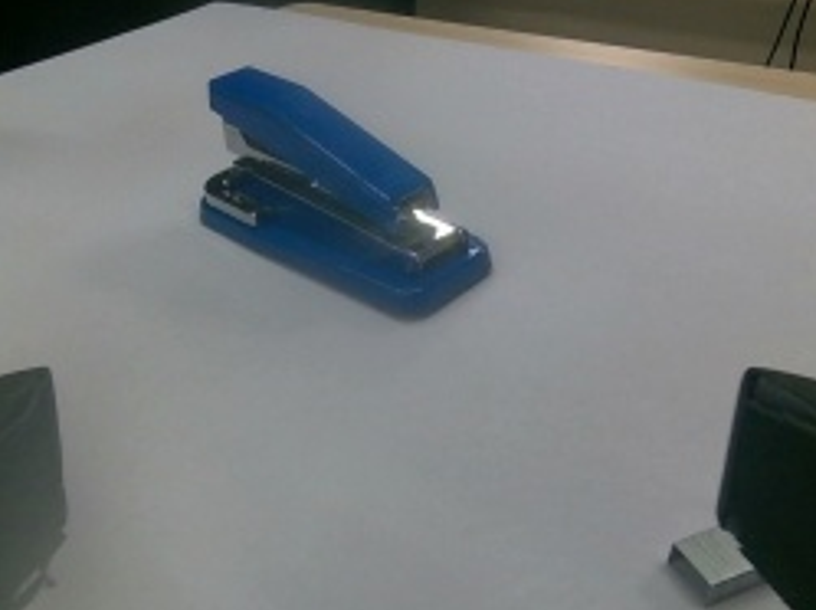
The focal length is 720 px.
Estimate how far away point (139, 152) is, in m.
0.397
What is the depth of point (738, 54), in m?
1.296
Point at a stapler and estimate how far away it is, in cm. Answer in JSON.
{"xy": [322, 201], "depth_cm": 27.9}
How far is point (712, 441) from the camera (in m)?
0.195
